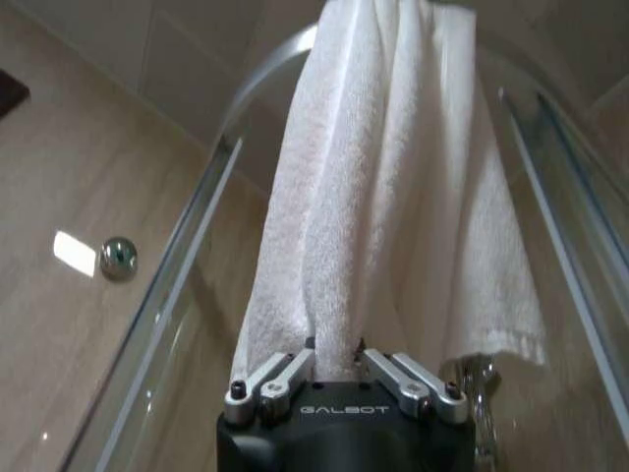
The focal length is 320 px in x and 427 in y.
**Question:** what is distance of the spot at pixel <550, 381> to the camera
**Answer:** 76.2 centimetres

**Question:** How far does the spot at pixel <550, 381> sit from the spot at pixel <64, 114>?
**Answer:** 146.4 centimetres

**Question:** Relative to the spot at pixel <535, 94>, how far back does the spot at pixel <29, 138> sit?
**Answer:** 33.0 centimetres

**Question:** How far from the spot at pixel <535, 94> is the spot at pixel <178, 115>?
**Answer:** 108.0 centimetres

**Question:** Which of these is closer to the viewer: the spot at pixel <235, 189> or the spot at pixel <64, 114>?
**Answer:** the spot at pixel <64, 114>

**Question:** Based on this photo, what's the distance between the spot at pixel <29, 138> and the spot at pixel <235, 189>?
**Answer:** 60.4 centimetres

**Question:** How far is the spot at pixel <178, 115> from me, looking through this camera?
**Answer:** 115.9 centimetres

